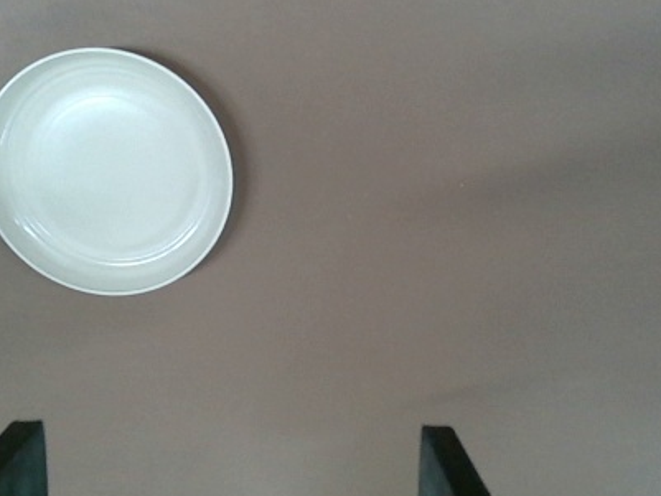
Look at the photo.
Planning a pinch grasp on the empty beige plate: how wide is it?
1) 19.9 cm
2) 32.7 cm
1
